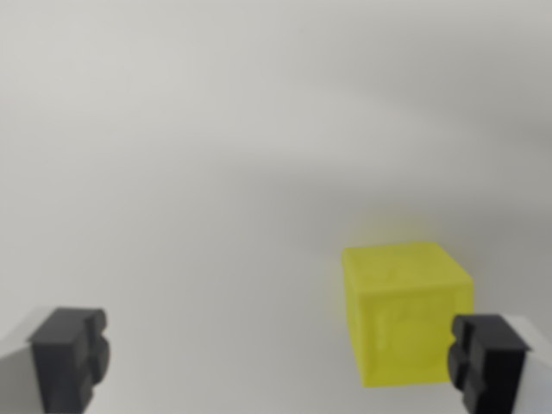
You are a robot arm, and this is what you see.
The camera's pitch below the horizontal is 74 deg.
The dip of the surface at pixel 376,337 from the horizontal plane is 2 deg.
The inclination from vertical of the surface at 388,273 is 5 deg.
